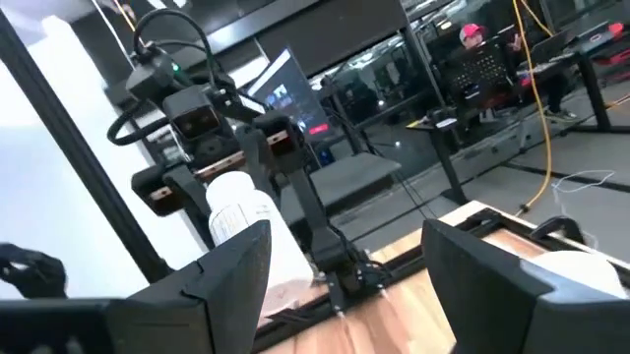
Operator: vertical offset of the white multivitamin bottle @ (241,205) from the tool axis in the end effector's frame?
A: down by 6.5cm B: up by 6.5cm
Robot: A
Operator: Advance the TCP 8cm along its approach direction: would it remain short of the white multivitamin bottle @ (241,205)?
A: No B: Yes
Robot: B
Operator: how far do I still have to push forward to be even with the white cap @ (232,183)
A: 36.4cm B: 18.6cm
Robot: B
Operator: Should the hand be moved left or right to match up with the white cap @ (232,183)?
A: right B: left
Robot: B
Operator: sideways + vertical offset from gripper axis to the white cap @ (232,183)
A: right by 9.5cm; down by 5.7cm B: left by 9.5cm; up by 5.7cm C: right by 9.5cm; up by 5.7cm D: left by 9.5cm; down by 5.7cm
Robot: D
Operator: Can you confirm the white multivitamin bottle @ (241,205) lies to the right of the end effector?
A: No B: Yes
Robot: A
